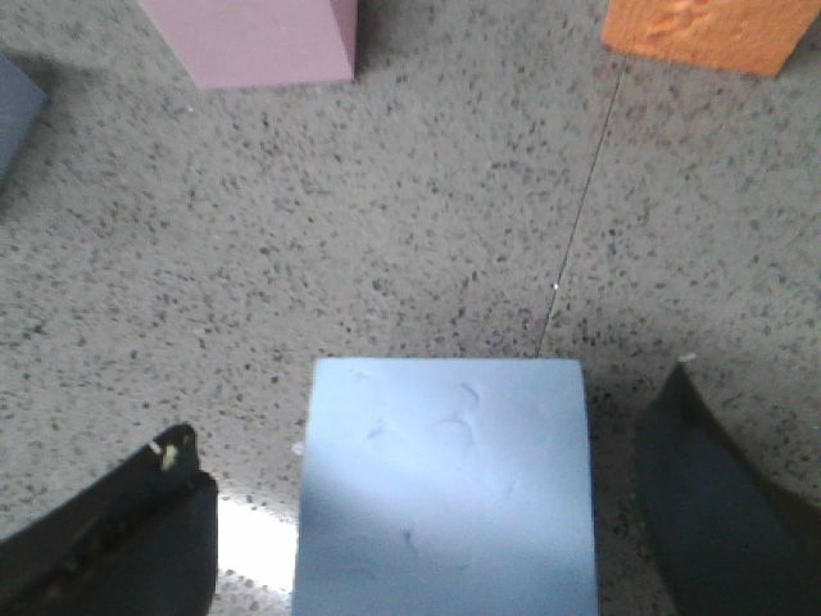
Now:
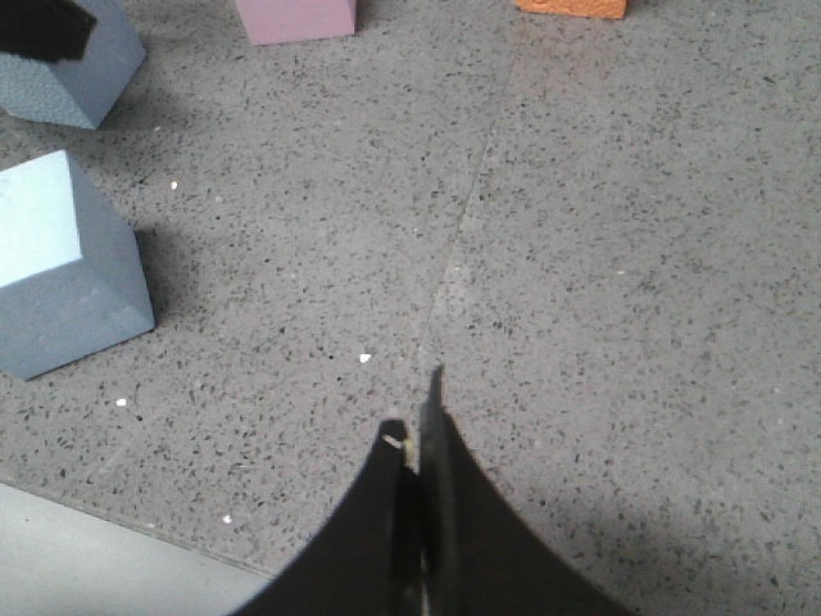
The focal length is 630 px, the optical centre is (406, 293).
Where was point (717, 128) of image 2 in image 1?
out of view
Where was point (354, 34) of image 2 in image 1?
[353, 78]
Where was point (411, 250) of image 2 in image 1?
hidden
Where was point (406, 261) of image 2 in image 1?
hidden
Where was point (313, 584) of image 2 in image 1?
on the gripper
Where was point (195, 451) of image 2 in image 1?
out of view
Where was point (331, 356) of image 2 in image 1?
out of view
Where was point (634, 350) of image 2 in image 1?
out of view
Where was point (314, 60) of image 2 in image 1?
[293, 124]
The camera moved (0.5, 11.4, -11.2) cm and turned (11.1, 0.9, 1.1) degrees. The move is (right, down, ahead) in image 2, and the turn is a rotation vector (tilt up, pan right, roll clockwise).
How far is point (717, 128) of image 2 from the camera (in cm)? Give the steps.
Match in image 1: out of view, so can't triangulate
Estimated depth ≈ 29.7 cm
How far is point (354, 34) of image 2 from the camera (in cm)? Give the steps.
Match in image 1: (353, 78)
Lens distortion: small
Without the rotation = (353, 78) rotated by (-11.1, -0.9, -1.1) degrees = (343, 208)
Disparity in y = 208 − 34 = 174 px
Pixels from centre = 208 − 293 = -85 px
Depth = (focal length × move down − pixels from centre × move ahead) ÷ disparity = (630 × 11.4 − (-85) × (-11.2)) ÷ 174 = (7182 − 952) ÷ 174 = 6230 ÷ 174 = 35.8 cm
